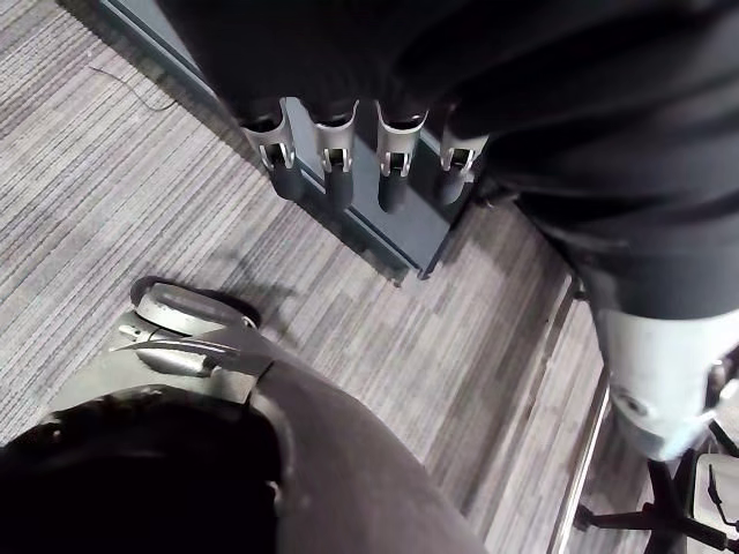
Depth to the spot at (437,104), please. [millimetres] 77 mm
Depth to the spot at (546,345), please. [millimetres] 918 mm
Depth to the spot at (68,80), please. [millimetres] 511 mm
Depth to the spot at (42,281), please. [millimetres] 487 mm
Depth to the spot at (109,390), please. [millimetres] 138 mm
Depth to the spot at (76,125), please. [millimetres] 514 mm
